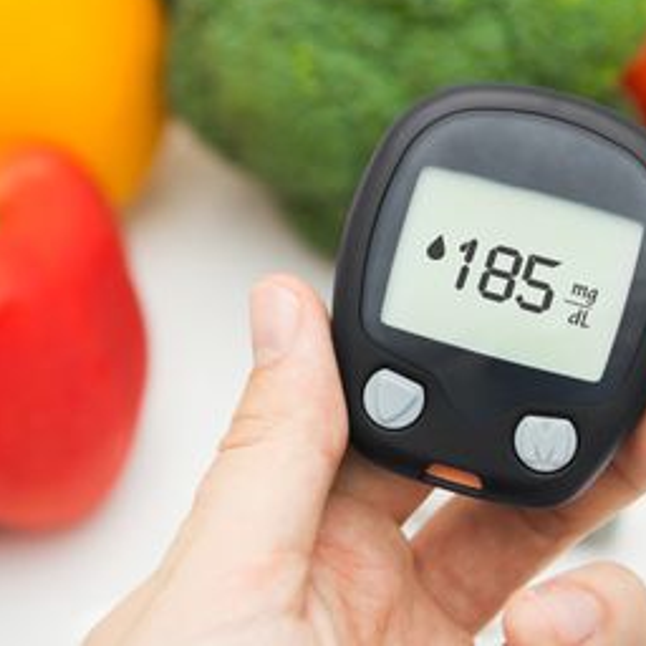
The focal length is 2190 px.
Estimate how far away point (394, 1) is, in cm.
51.2
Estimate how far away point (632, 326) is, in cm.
40.9
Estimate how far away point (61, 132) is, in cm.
53.0
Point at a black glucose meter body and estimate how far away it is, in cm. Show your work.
Position in the image: (510, 288)
Endpoints: (455, 490), (561, 97)
Span in the image = sqrt((561 - 455)^2 + (490 - 97)^2) = 407 px
Actual span ≈ 7.7 cm
Depth = focal length * actual span / span in the image = 2190 * 7.7 / 407 = 41.4 cm
